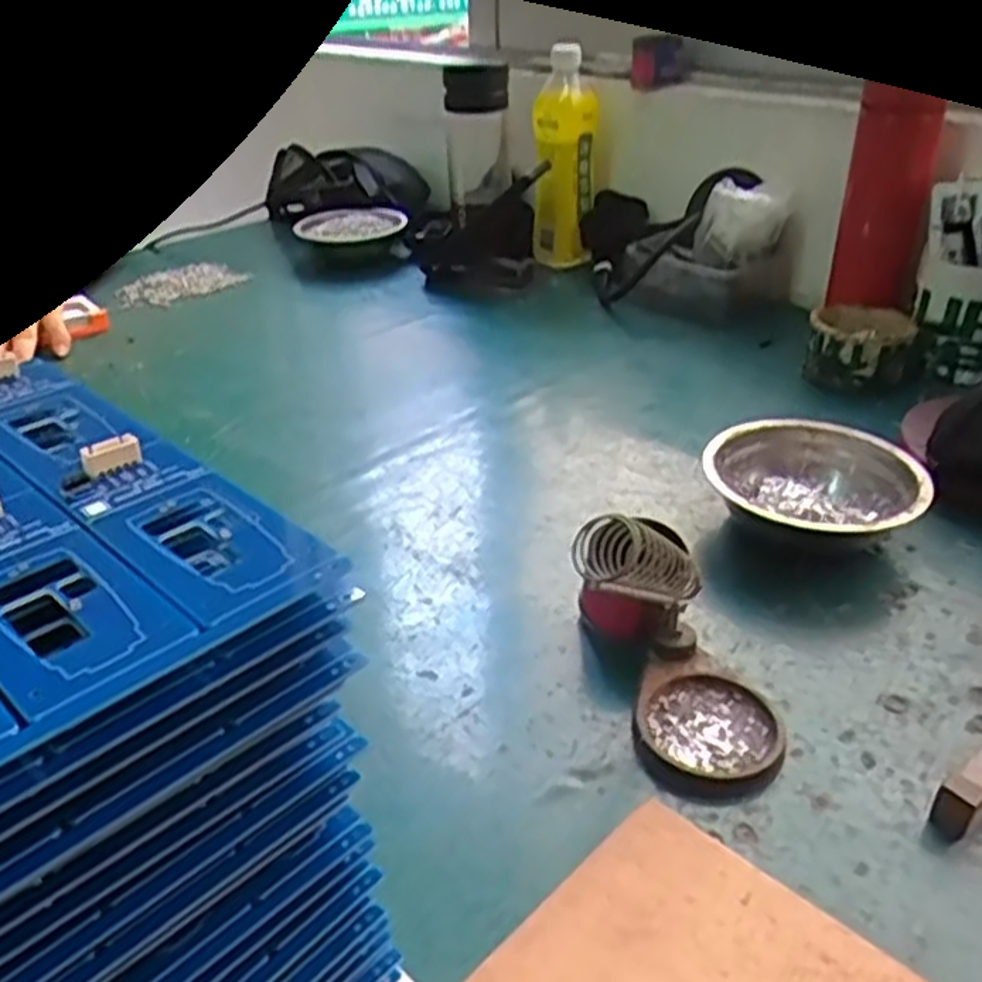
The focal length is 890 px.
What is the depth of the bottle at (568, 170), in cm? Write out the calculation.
Endpoints: (564, 42), (564, 268)
True span: about 24.0 cm
Span in pixels = 268 - 42 = 226 px
Distance = focal length * true span / span in pixels = 890 * 24.0 / 226 = 94.5 cm
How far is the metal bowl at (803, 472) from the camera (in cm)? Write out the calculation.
Endpoints: (702, 455), (933, 500)
True span: about 14.3 cm
Span in pixels = sqrt((933 - 702)^2 + (500 - 455)^2) = 235 px
Distance = focal length * true span / span in pixels = 890 * 14.3 / 235 = 54.2 cm
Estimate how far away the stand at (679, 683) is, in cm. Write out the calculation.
Endpoints: (590, 518), (743, 795)
True span: about 14.4 cm
Span in pixels = sqrt((743 - 590)^2 + (795 - 518)^2) = 316 px
Distance = focal length * true span / span in pixels = 890 * 14.4 / 316 = 40.6 cm
